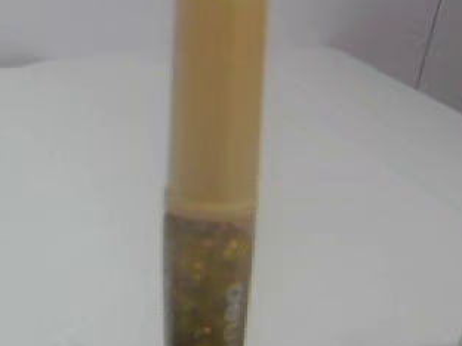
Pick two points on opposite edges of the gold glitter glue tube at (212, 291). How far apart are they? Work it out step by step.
Actual size ≈ 1.3 cm
Edge pixels: (165, 289), (249, 293)
Size in pixels = √((249 - 165)² + (293 - 289)²) = 84 px
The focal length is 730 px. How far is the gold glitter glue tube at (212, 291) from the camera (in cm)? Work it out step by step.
Depth = focal length × actual size / size in pixels = 730 × 1.3 / 84 = 11.3 cm
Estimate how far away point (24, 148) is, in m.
0.630
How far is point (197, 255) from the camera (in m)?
0.105
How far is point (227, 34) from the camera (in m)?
0.096
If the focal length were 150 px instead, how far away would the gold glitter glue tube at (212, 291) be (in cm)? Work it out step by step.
Depth = focal length × actual size / size in pixels = 150 × 1.3 / 84 = 2.3 cm
